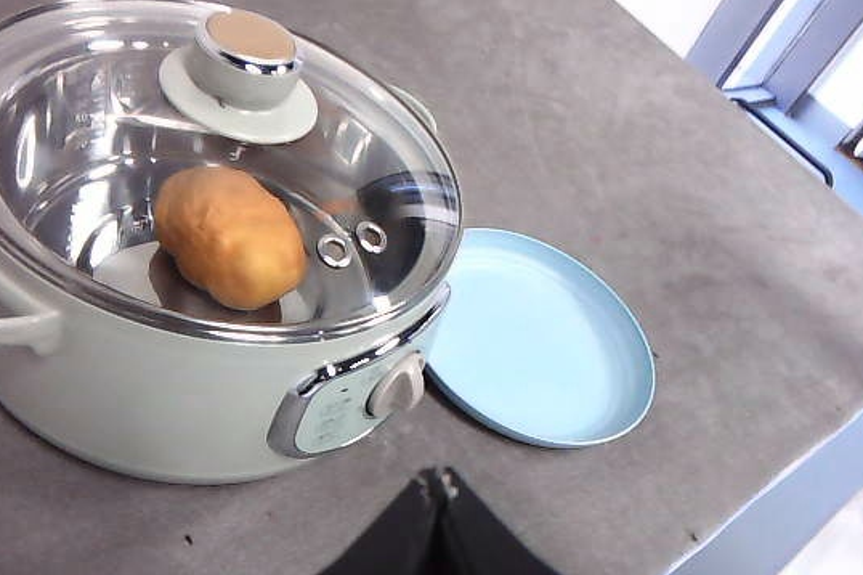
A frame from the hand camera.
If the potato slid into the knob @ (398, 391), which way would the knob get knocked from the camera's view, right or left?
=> Right
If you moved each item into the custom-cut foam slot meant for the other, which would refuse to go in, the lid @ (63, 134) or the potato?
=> The lid
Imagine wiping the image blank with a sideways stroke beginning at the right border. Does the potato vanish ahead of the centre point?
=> No
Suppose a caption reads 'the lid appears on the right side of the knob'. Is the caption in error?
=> Yes
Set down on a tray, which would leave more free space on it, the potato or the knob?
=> The knob
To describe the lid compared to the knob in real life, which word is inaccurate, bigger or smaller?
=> Smaller
